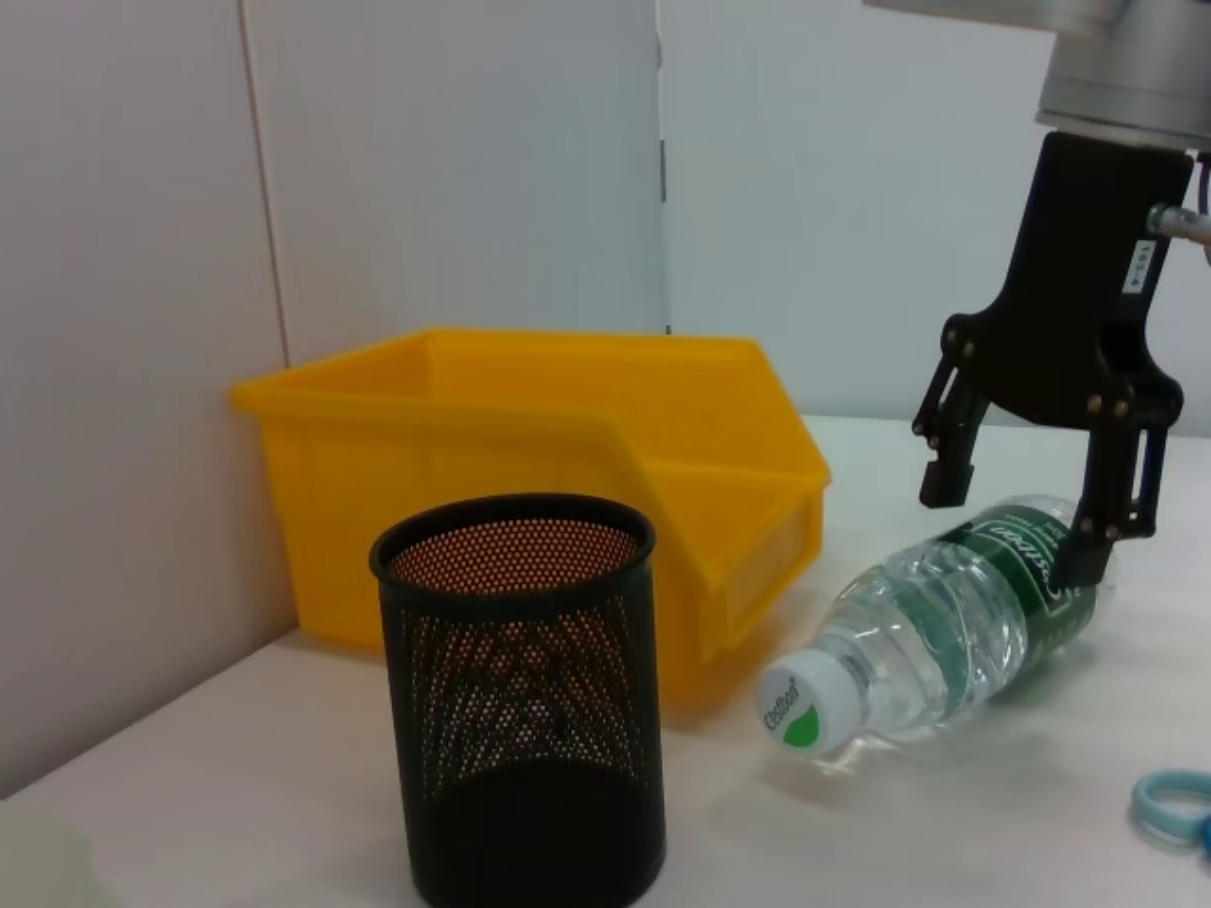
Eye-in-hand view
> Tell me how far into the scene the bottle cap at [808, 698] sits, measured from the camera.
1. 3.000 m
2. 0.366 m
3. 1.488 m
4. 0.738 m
2
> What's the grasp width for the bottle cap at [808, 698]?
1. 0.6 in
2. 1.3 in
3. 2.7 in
2
